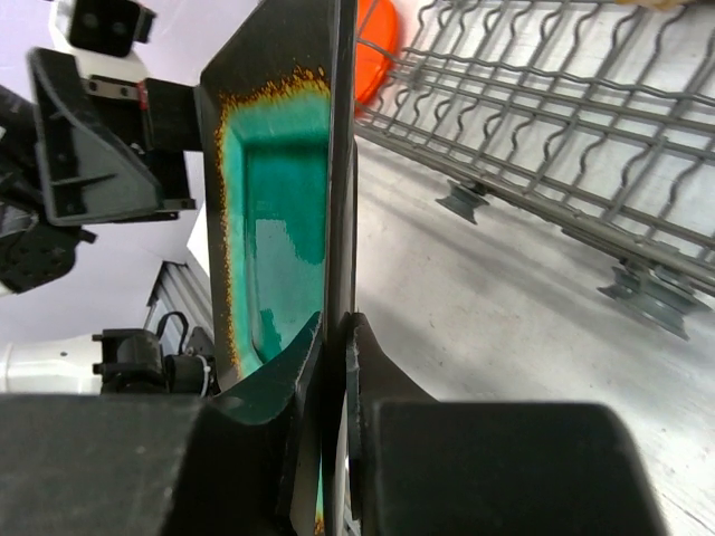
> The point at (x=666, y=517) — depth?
The point at (x=666, y=517) has a depth from the camera of 2.9 cm.
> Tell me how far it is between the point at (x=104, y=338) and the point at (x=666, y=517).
The real-world distance between the point at (x=104, y=338) and the point at (x=666, y=517) is approximately 58.4 cm.
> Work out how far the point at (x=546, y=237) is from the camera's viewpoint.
The camera sees the point at (x=546, y=237) at a depth of 30.4 cm.
